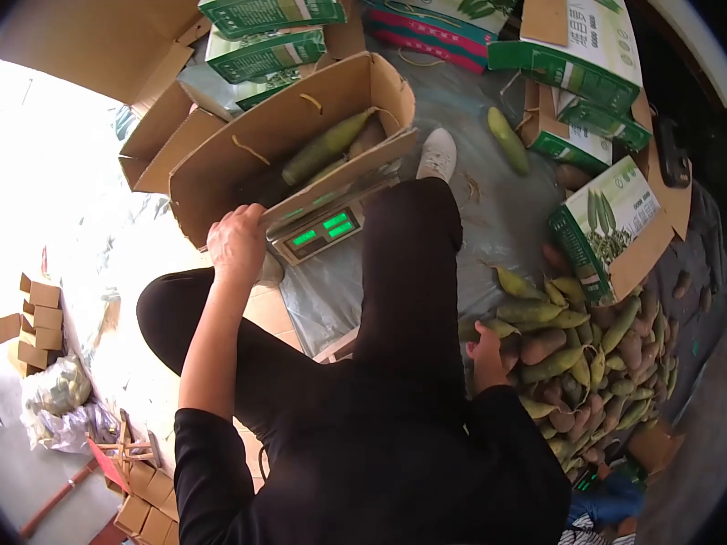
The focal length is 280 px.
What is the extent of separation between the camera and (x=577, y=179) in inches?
23.58

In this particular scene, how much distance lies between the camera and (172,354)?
1.079ft

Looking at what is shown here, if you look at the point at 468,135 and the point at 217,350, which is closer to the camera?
the point at 217,350

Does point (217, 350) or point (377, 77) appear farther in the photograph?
point (377, 77)

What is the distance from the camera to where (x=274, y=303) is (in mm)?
752

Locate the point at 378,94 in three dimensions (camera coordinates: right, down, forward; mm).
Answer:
(27, -313, 418)

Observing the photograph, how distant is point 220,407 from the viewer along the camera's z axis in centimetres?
27.9

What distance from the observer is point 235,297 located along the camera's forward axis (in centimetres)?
31.8

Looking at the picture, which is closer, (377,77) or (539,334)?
(377,77)

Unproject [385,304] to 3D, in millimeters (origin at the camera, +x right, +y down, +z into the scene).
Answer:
(27, 41, 346)

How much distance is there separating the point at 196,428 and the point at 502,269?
28.88 inches

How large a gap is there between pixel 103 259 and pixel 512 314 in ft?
4.796

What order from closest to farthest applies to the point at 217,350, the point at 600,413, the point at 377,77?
the point at 217,350, the point at 377,77, the point at 600,413

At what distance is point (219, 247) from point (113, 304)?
98.5 centimetres

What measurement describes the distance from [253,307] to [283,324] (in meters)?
0.099

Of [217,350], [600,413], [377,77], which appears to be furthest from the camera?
[600,413]

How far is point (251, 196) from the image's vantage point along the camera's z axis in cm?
52.1

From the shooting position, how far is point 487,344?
1.927 ft

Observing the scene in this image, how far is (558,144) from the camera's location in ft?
1.756

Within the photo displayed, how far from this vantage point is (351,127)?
19.02 inches

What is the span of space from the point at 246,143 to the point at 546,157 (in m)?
0.781

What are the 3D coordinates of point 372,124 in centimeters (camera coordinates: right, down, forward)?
(1.9, -29.9, 50.7)

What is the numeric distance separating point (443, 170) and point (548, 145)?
320mm
